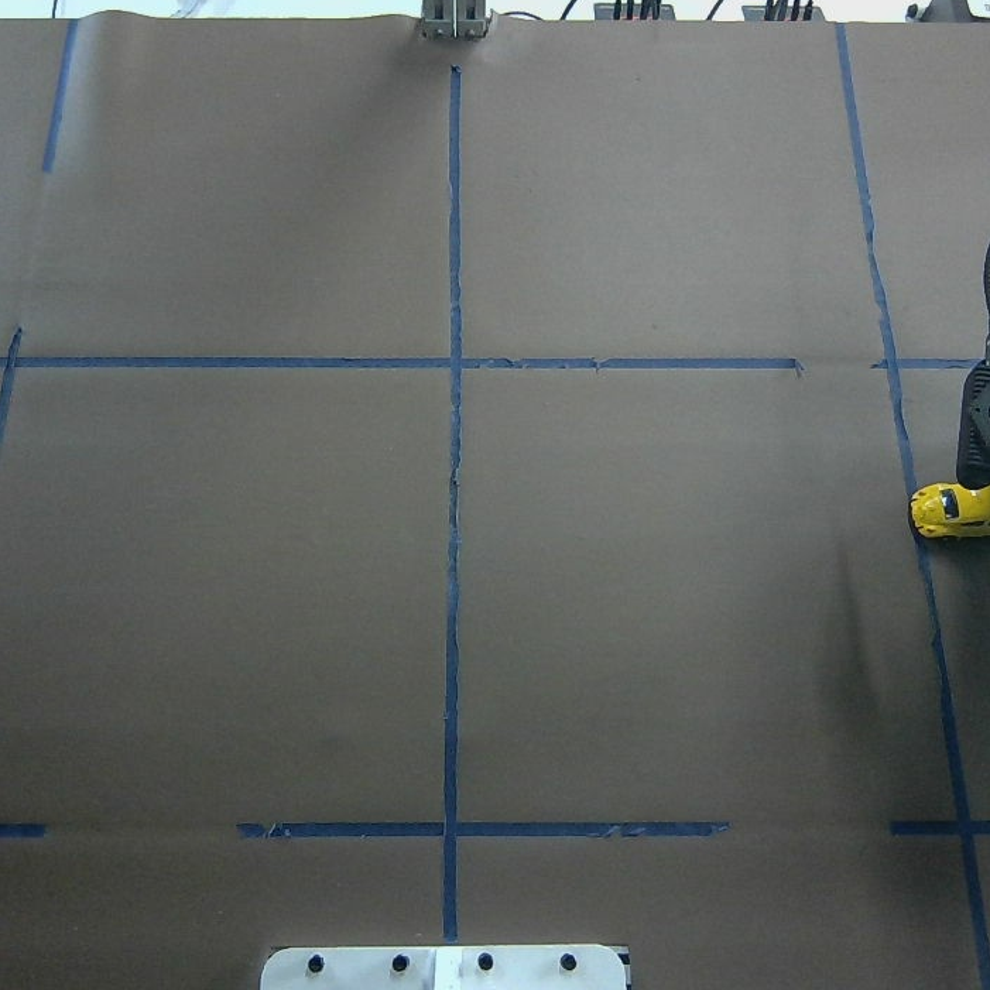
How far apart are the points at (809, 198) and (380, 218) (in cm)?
42.3
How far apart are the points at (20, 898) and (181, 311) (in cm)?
50.8
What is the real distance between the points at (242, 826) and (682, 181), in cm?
71.4
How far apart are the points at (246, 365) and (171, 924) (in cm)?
46.4
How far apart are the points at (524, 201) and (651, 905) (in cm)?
64.0
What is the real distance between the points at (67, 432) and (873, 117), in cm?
83.9
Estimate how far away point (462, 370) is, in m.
0.897
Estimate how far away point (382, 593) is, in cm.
82.4
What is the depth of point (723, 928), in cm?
73.3
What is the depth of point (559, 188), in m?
0.973
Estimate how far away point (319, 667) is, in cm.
79.9
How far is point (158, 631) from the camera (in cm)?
81.2
